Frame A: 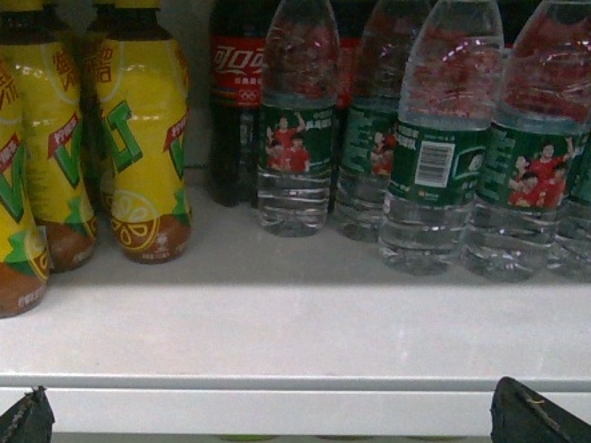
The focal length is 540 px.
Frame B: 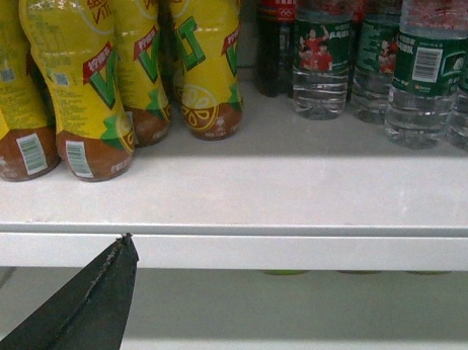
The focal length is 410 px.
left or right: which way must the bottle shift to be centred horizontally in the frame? Left.
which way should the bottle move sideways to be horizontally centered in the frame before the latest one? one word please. Left.
